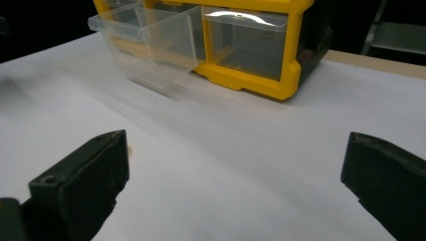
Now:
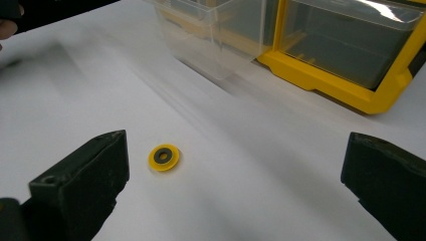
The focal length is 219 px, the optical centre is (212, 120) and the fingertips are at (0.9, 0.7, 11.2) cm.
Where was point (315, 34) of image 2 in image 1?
[242, 49]
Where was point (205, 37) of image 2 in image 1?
[151, 60]
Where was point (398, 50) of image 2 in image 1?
[283, 48]
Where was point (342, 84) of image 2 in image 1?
[259, 80]
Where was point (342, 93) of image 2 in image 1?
[261, 87]
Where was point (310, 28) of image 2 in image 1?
[238, 45]
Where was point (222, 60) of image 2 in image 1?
[163, 75]
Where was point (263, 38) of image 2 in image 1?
[196, 54]
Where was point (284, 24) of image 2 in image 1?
[212, 41]
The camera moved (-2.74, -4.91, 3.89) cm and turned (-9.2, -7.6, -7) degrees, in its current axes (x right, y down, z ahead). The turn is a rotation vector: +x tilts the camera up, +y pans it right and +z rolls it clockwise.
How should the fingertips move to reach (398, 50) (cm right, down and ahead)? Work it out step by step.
In image 1: (283, 48)
Lens distortion: small
Without the rotation = (283, 48) rotated by (9.2, 7.6, 7) degrees = (335, 13)
Disparity in x = 335 - 398 = -63 px
Pixels from centre = 335 - 212 = 123 px
Depth = (focal length * move right - pixels from centre * move ahead) / disparity = (219 * (-2.74) - 123 * 3.89) / (-63) = (-600.06 - 478.47) / (-63) = -1078.53 / (-63) = 17.1 cm
Right of the camera = (x - centre x) * depth / focal length = (398 - 212) * 17.1 / 219 = 14.5 cm
Down from the camera = (y - centre y) * depth / focal length = (50 - 120) * 17.1 / 219 = -5.5 cm
Offset = (right, down, depth) - fingertips = (14.5, -5.5, 17.1) - (0.9, 0.7, 11.2) = (13.6, -6.2, 5.9) cm
Would the fingertips close on that exact spot? no
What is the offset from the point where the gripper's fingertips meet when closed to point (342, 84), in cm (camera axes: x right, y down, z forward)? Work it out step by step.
In image 1: (259, 80)
Lens distortion: small
Without the rotation = (259, 80) rotated by (9.2, 7.6, 7) degrees = (300, 48)
Disparity in x = 300 - 342 = -42 px
Pixels from centre = 300 - 212 = 88 px
Depth = (focal length * move right - pixels from centre * move ahead) / disparity = (219 * (-2.74) - 88 * 3.89) / (-42) = (-600.06 - 342.32) / (-42) = -942.38 / (-42) = 22.4 cm
Right of the camera = (x - centre x) * depth / focal length = (342 - 212) * 22.4 / 219 = 13.3 cm
Down from the camera = (y - centre y) * depth / focal length = (84 - 120) * 22.4 / 219 = -3.7 cm
Offset = (right, down, depth) - fingertips = (13.3, -3.7, 22.4) - (0.9, 0.7, 11.2) = (12.4, -4.4, 11.2) cm
Would the fingertips close on that exact spot? no
